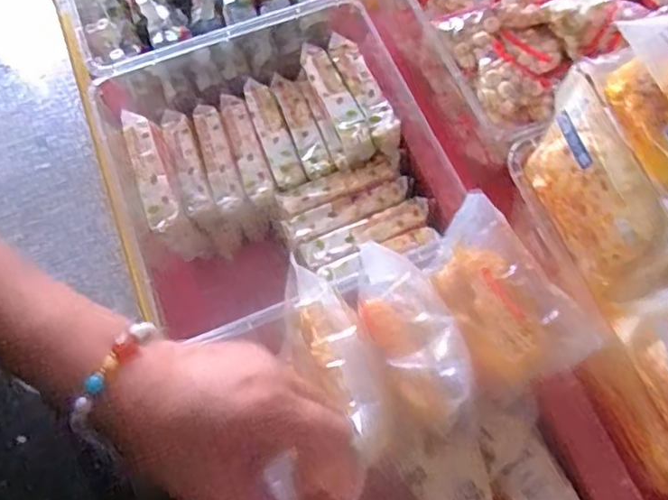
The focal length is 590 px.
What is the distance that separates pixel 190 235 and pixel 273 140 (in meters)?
0.136

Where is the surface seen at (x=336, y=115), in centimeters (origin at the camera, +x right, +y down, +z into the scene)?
(0.2, -14.1, 61.0)

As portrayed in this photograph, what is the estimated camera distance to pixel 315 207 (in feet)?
2.027

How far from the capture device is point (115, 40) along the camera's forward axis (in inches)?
27.83

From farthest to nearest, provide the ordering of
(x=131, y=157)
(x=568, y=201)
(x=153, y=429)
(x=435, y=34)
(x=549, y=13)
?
(x=131, y=157) → (x=435, y=34) → (x=549, y=13) → (x=568, y=201) → (x=153, y=429)

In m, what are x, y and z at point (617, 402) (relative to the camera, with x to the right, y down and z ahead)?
(0.212, 0.113, 0.438)

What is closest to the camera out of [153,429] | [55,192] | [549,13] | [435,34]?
[153,429]

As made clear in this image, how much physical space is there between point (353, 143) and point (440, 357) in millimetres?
268

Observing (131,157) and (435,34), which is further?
(131,157)

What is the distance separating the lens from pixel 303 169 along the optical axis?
2.062 feet

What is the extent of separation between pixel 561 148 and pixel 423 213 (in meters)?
0.201

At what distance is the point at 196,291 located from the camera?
26.81 inches

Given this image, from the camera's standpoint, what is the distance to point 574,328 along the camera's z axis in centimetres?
42.6

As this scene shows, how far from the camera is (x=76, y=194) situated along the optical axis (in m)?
1.503

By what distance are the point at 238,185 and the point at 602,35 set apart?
0.379 metres

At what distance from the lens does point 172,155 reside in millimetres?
638

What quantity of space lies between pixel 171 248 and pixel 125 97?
195 millimetres

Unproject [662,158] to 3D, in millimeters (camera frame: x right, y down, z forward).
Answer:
(199, -56, 345)

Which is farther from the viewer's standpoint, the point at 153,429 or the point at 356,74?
the point at 356,74

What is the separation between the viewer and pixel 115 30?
696 millimetres

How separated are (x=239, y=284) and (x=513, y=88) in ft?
1.231

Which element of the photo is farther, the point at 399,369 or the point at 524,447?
the point at 524,447

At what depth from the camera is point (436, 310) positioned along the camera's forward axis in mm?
436
